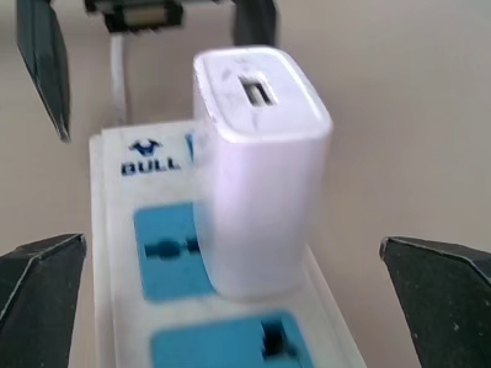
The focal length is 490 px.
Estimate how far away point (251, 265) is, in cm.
11.2
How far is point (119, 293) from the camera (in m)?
0.122
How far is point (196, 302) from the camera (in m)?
0.117
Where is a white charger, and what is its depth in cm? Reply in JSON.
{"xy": [261, 118], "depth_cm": 10.3}
